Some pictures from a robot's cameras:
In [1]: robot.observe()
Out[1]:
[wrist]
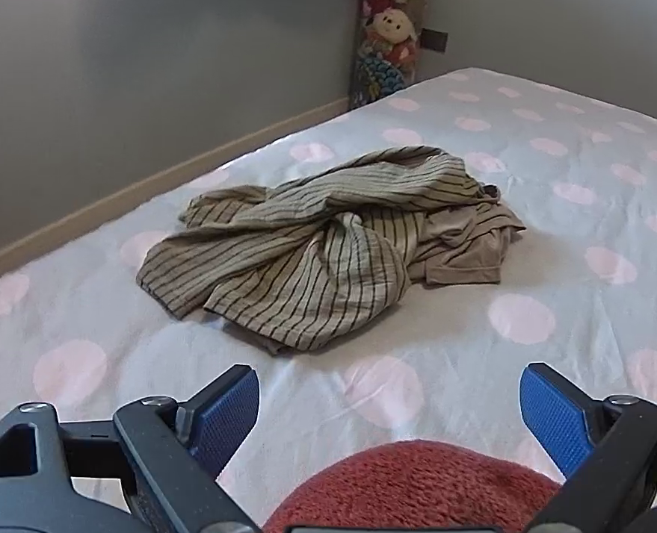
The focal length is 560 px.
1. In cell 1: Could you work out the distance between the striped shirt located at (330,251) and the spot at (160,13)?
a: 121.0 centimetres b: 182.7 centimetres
a: 121.0 centimetres
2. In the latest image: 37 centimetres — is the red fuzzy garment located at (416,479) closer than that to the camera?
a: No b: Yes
b: Yes
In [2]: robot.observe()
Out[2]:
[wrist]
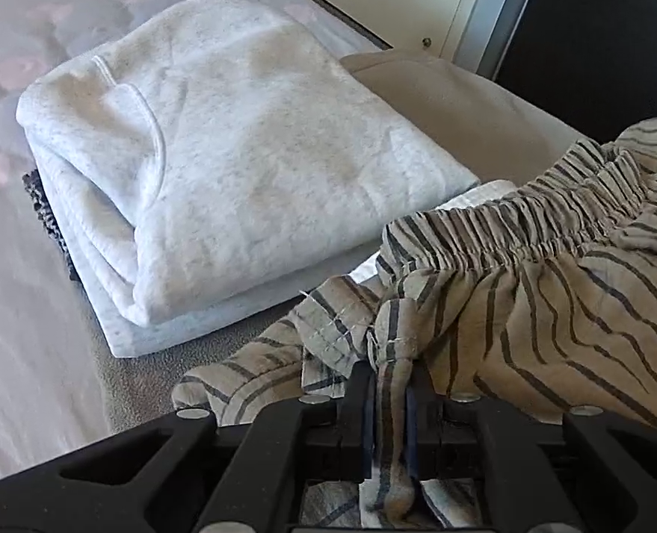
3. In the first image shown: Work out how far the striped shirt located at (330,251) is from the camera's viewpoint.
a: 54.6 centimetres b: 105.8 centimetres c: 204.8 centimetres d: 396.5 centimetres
a: 54.6 centimetres
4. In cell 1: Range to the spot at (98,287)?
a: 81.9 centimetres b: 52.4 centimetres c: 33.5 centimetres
b: 52.4 centimetres
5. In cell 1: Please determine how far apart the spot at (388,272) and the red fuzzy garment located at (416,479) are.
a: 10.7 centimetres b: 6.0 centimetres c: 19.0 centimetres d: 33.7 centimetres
d: 33.7 centimetres
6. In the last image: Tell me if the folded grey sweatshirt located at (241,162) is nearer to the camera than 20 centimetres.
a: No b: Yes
a: No
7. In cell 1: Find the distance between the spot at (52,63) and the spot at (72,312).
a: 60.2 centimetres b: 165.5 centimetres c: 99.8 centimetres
c: 99.8 centimetres
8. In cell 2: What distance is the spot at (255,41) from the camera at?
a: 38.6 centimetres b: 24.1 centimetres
a: 38.6 centimetres
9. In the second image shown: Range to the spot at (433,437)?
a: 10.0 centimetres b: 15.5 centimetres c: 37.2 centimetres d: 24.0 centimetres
a: 10.0 centimetres
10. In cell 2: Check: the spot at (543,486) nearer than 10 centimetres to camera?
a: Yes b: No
a: Yes
